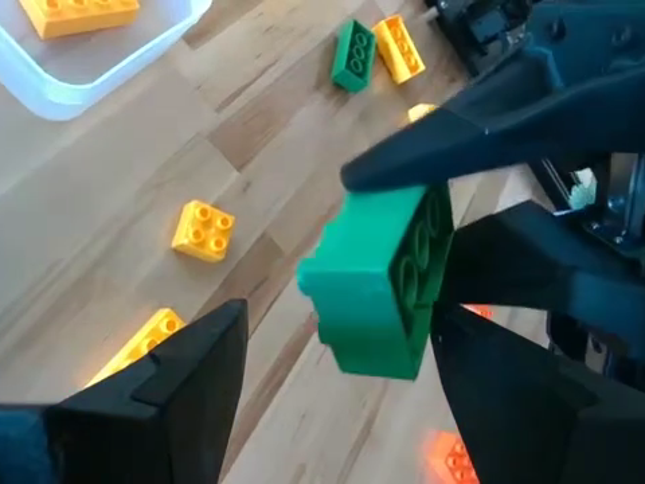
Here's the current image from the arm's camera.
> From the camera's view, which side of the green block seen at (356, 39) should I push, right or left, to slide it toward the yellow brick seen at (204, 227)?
Right.
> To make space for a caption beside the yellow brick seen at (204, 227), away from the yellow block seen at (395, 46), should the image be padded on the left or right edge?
Left.
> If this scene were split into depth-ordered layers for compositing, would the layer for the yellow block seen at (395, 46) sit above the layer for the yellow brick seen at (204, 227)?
No.
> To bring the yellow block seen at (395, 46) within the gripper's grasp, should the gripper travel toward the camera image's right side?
Yes.
